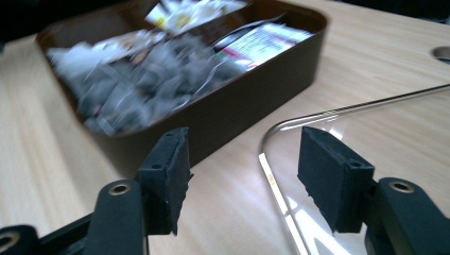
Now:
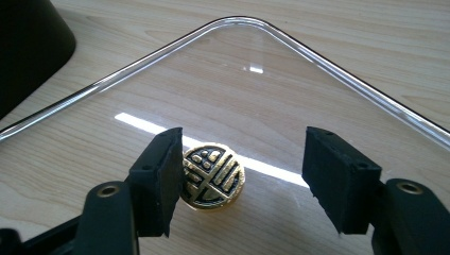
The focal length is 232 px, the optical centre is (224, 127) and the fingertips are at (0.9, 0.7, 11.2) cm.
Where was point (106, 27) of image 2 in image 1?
[340, 66]
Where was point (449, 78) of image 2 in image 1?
out of view
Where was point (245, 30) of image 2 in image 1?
out of view
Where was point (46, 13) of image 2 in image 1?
[312, 51]
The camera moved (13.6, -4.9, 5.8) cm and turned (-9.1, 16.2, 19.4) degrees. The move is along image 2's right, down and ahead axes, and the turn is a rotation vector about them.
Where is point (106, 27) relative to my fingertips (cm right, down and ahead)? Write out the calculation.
Match in image 1: (340, 66)
Lens distortion: small
With the camera's turn undone = (340, 66) rotated by (9.1, -16.2, -19.4) degrees = (241, 7)
Parallax in x = 241 - 106 = 135 px
Pixels from centre = 241 - 224 = 17 px
Depth = (focal length * move right - pixels from centre * move ahead) / parallax = (232 * 13.6 - 17 * 5.8) / 135 = (3155.2 - 98.6) / 135 = 3056.6 / 135 = 22.6 cm
Right of the camera ≈ -11.6 cm
Down from the camera ≈ -9.9 cm
Offset = (right, down, depth) - fingertips = (-11.6, -9.9, 22.6) - (0.9, 0.7, 11.2) = (-12.5, -10.6, 11.4) cm
If I closed now, would that point be between the fingertips? no
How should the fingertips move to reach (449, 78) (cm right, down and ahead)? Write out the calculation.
Match in image 1: out of view, so can't triangulate
Estimated depth ≈ 16.6 cm
Right of the camera = (x - centre x) * depth / focal length = (449 - 224) * 16.6 / 232 = 16.1 cm
Down from the camera = (y - centre y) * depth / focal length = (78 - 127) * 16.6 / 232 = -3.5 cm
Offset = (right, down, depth) - fingertips = (16.1, -3.5, 16.6) - (0.9, 0.7, 11.2) = (15.2, -4.2, 5.4) cm
If I closed now, would that point be between the fingertips? no
